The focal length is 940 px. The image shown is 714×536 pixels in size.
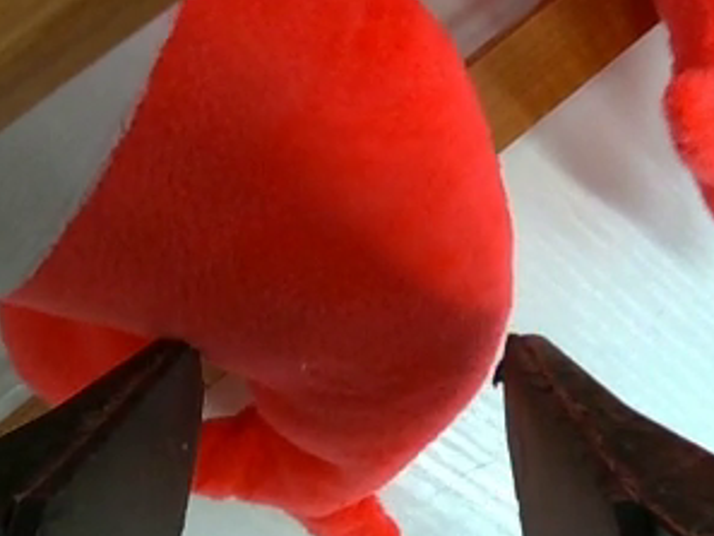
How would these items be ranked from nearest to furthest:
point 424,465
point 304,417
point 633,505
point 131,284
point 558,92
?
point 633,505
point 131,284
point 304,417
point 558,92
point 424,465

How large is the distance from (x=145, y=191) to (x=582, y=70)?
0.119m

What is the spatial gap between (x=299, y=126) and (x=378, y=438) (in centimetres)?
6.2

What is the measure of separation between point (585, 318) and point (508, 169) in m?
0.042

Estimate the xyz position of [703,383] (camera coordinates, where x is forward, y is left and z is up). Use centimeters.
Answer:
(23.8, -8.8, -2.9)

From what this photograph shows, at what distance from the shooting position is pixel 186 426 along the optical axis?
141mm

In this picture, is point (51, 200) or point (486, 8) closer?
point (51, 200)

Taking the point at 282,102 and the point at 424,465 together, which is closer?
the point at 282,102

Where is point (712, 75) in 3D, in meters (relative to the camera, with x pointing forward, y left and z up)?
(0.159, -0.062, 0.033)

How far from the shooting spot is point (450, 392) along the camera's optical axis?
0.497ft

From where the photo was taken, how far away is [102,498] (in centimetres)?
10.0

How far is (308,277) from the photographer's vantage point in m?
0.130

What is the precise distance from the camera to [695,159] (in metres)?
0.163

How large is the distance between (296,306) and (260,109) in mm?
31

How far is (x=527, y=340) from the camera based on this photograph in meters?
0.135

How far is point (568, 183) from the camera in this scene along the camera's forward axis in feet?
0.750

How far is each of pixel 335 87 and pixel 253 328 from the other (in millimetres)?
38

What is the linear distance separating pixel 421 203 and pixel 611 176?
4.58 inches

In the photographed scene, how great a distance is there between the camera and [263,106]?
0.378ft

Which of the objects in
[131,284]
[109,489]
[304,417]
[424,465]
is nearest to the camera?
[109,489]

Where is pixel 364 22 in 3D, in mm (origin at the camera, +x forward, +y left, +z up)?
(117, -1, 31)

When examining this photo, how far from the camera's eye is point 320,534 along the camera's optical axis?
201 mm
